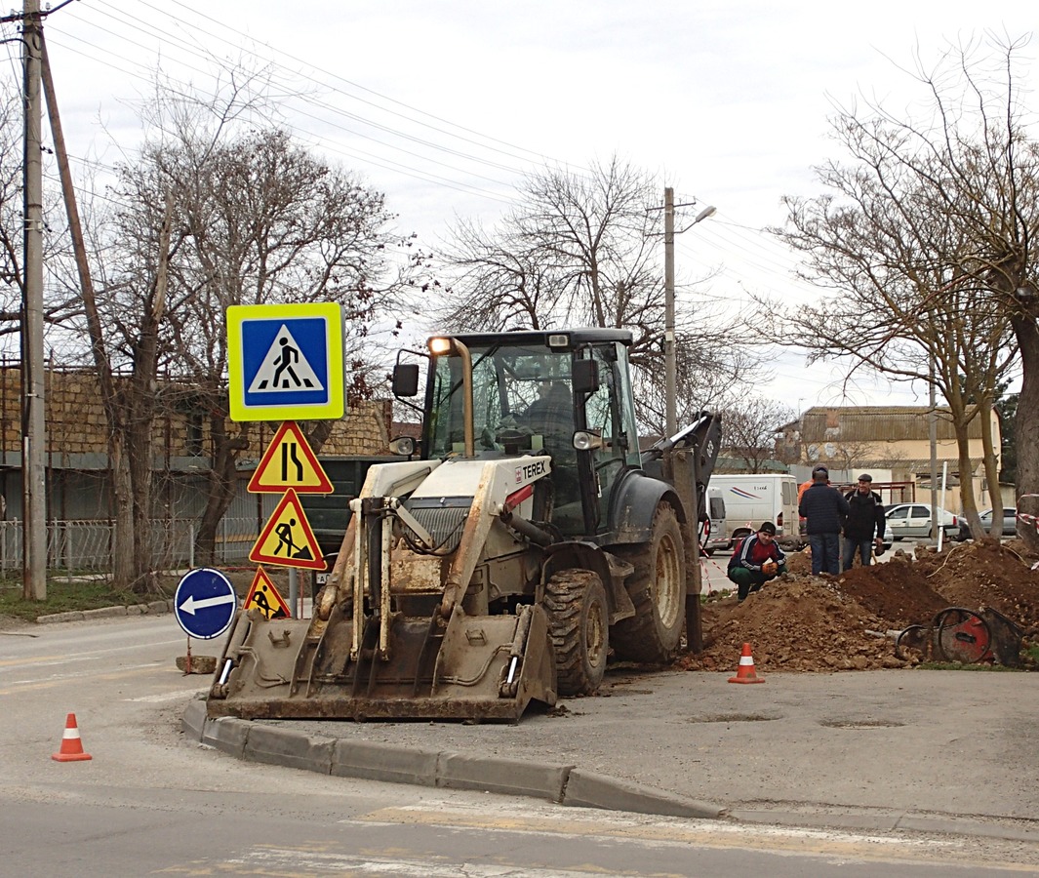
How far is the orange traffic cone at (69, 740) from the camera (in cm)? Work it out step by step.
Opposite edges: (71, 712), (71, 761)
Actual size ≈ 32.5 cm
Size in pixels = 761 - 712 = 49 px
Focal length ≈ 1370 px
Distance from the camera = focal length · actual size / size in pixels = 1370 · 32.5 / 49 = 908.7 cm
